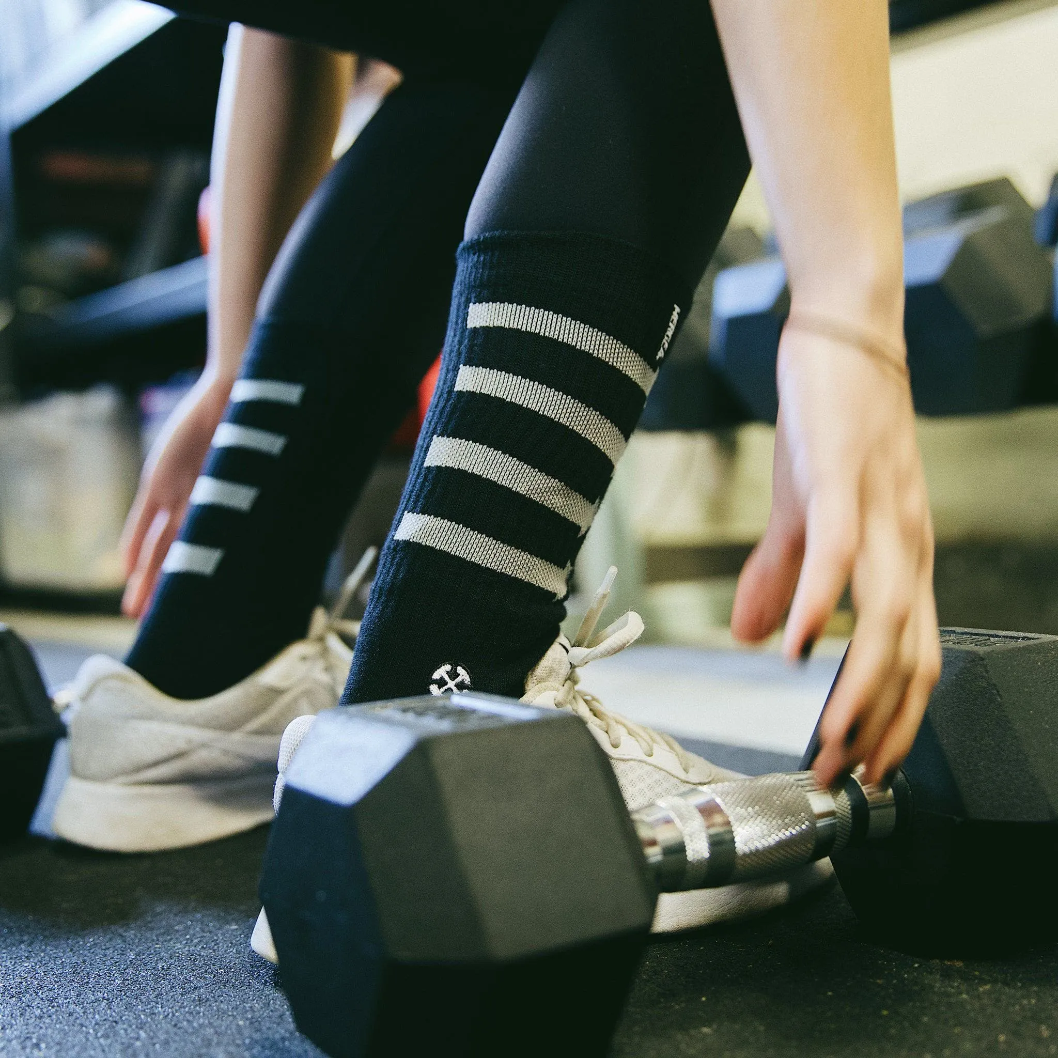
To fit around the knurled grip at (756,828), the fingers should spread 3.9 centimeters.
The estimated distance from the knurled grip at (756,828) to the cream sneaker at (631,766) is 9.4 centimeters.
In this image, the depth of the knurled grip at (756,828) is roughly 60.4 centimeters.
